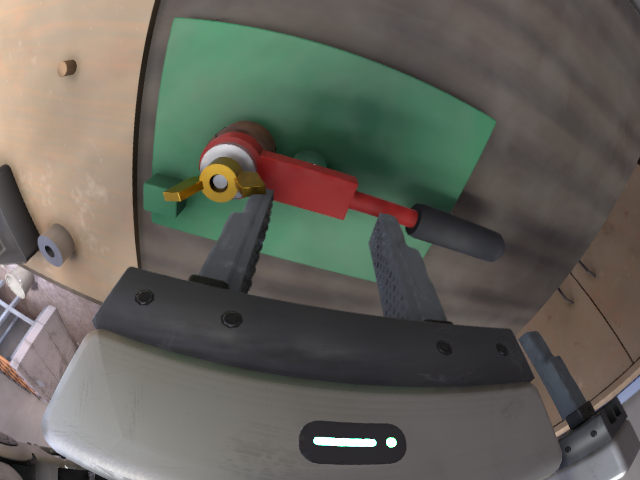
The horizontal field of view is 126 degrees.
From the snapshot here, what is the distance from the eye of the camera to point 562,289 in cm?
63.1

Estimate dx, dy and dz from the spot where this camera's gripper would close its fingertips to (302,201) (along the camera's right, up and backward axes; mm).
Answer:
(-12, 11, -22)

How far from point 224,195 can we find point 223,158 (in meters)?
0.020

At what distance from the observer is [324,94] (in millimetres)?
172

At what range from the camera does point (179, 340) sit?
50 mm

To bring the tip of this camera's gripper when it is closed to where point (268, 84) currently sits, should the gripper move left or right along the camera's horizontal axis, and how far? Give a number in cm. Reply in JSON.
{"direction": "left", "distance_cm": 3.5}

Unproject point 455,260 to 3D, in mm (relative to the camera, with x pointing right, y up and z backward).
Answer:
(136, -21, -270)

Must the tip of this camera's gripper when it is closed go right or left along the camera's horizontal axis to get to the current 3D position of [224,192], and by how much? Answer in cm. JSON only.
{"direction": "left", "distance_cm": 5.2}

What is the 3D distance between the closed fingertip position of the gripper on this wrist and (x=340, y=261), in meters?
0.101

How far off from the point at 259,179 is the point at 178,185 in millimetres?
45

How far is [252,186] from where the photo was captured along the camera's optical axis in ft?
0.433

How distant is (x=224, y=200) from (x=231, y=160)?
0.022 metres

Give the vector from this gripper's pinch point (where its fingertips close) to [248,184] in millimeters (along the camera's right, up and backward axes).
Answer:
(-36, 14, 18)

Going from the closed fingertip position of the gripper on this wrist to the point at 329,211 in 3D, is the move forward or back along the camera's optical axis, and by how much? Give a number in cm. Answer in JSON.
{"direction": "forward", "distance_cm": 2.5}

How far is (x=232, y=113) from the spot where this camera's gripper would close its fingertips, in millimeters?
99

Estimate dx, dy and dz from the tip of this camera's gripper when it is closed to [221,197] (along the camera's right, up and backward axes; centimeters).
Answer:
(-5.5, 1.1, 0.3)

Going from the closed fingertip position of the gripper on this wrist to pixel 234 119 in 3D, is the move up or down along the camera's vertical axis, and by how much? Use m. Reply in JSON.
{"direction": "up", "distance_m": 0.070}

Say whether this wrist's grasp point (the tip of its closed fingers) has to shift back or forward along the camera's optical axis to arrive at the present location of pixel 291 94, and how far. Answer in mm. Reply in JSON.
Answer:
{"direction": "forward", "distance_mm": 20}

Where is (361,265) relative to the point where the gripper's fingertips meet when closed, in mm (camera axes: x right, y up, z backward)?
(34, -34, -97)

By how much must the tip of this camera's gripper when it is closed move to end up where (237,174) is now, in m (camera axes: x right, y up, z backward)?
(-0.045, 0.022, 0.008)
